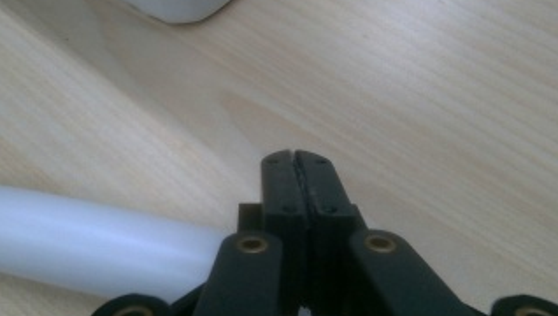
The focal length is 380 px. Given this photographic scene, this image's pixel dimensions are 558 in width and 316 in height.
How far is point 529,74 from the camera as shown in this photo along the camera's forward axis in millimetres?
178

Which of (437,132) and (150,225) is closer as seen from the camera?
(150,225)

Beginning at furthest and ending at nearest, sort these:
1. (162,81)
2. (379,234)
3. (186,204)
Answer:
(162,81) → (186,204) → (379,234)

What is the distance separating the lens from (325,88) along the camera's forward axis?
161mm

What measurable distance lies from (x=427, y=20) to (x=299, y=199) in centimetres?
14.2

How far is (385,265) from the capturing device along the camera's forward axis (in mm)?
67

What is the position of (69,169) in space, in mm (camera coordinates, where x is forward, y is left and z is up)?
(132, 76, -4)

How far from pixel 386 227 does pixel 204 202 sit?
65mm

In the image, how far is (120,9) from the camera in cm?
16.7

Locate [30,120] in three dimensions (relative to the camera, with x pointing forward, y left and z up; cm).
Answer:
(13.9, 9.5, 1.4)

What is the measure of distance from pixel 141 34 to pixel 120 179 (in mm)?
69

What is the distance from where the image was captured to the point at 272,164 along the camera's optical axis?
99mm

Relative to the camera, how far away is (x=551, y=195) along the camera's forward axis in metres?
0.151

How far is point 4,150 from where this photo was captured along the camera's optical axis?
0.133 m

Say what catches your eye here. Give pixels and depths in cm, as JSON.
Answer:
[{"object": "handle", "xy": [53, 234], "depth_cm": 10.4}]

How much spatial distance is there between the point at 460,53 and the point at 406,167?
0.068m

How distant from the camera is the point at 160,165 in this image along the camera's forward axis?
13.7 centimetres
